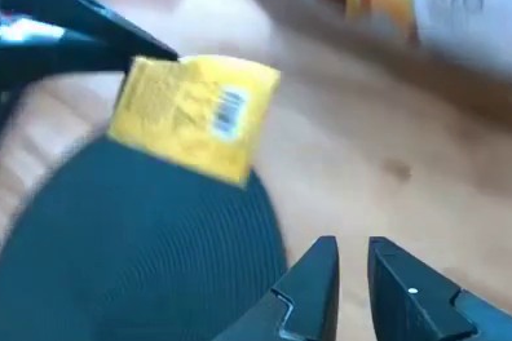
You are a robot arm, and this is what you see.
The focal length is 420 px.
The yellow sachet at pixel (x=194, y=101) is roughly 62 millimeters across.
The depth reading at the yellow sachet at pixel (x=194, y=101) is 192 millimeters.
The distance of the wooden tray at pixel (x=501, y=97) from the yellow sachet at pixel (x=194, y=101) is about 171 millimeters.
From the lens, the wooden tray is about 244 millimeters away.
